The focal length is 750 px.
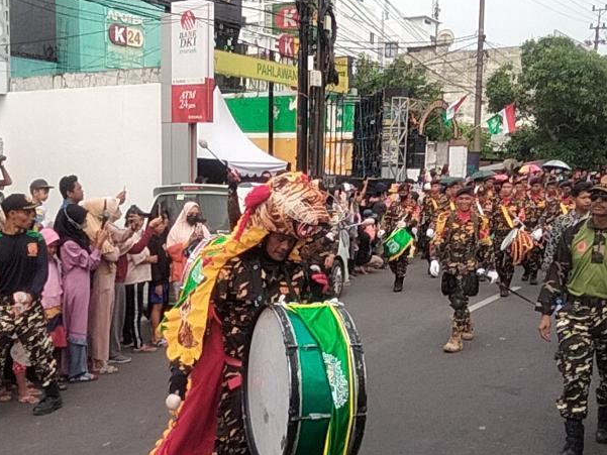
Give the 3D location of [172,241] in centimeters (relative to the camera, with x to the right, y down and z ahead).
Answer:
(-157, 17, 891)

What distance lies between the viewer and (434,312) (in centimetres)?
1081

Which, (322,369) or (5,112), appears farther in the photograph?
(5,112)

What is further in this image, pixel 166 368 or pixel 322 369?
pixel 166 368

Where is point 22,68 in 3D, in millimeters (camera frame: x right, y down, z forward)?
(-10487, -5955, 27870)

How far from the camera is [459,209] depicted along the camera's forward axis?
9493mm

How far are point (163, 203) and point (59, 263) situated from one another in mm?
3270

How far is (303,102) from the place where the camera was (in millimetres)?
16610

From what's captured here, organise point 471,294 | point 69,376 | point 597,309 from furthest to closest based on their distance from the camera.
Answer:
point 471,294 → point 69,376 → point 597,309

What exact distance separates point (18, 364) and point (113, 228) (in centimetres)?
191

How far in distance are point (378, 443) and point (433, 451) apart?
0.41 m

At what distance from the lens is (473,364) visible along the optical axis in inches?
309

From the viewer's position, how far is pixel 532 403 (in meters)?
6.55

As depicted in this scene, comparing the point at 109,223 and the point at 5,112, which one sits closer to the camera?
the point at 109,223

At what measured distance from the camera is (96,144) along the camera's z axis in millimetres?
18175

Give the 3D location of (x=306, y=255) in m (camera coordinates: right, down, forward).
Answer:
(0.02, 0.16, 4.16)

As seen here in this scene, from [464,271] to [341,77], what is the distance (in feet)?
60.0

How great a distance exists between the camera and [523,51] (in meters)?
35.1

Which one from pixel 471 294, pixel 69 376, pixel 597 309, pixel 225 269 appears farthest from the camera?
pixel 471 294

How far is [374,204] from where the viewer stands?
1770 centimetres

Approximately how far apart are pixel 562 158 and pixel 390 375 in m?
28.1

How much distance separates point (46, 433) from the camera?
5.66 m

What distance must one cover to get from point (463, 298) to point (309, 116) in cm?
1147
